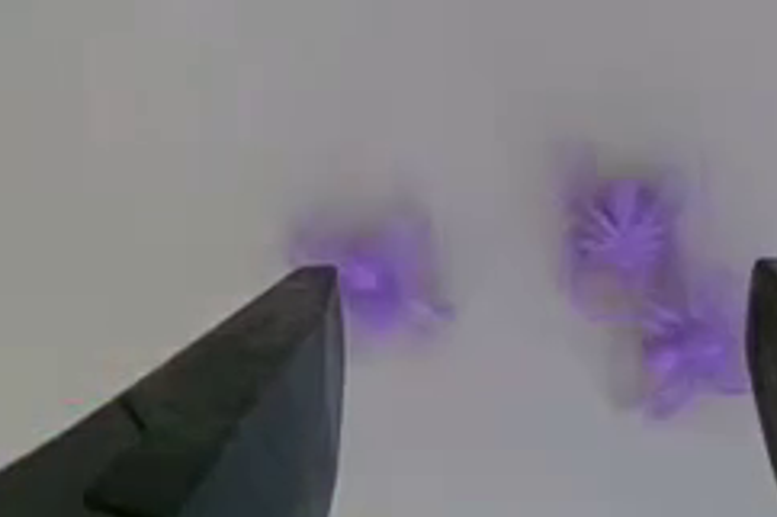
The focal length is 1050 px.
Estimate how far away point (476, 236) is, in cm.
19.4
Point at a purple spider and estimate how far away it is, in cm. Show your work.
Pixel: (383, 252)
Endpoints: (359, 225), (380, 335)
Size in the image = sqrt((380 - 359)^2 + (335 - 225)^2) = 112 px
Actual size ≈ 2.2 cm
Depth = focal length * actual size / size in the image = 1050 * 2.2 / 112 = 20.6 cm
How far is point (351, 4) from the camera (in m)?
0.19
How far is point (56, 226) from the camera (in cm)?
20.2
